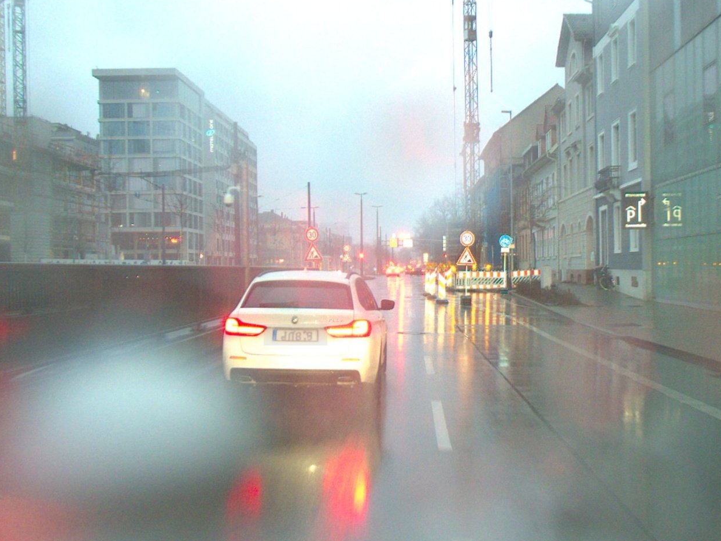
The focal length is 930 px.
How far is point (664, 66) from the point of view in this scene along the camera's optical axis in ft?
119

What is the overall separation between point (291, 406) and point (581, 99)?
4676cm

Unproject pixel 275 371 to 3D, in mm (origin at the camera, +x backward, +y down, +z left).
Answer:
(-9562, 982, 860)

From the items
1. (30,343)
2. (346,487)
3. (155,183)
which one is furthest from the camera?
(155,183)

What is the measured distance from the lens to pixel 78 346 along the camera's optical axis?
9505mm

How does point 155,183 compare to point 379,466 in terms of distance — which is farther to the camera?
point 155,183

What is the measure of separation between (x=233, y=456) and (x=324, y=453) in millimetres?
919

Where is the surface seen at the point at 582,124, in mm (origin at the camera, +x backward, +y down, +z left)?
(-53331, -8046, -12819)

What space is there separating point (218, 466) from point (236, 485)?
0.86 ft

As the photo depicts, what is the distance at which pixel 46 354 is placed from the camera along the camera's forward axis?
8.54 m

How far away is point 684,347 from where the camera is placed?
59.4 ft

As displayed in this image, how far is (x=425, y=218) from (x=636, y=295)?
9.60 metres

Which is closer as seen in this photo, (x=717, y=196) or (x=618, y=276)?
(x=717, y=196)

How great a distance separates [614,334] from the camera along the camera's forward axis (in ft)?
76.2

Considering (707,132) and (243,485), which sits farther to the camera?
(707,132)

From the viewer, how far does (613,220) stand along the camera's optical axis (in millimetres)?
45235

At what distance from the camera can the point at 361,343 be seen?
9.64m

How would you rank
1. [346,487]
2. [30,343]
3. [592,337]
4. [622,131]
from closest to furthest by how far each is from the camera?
[30,343] → [346,487] → [622,131] → [592,337]

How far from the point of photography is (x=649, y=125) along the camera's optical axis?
3858 centimetres

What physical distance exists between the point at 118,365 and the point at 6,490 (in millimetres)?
3590

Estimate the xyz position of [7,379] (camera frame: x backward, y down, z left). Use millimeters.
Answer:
(-7557, 823, 2786)

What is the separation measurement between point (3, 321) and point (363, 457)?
3.72 meters

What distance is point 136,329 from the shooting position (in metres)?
11.5
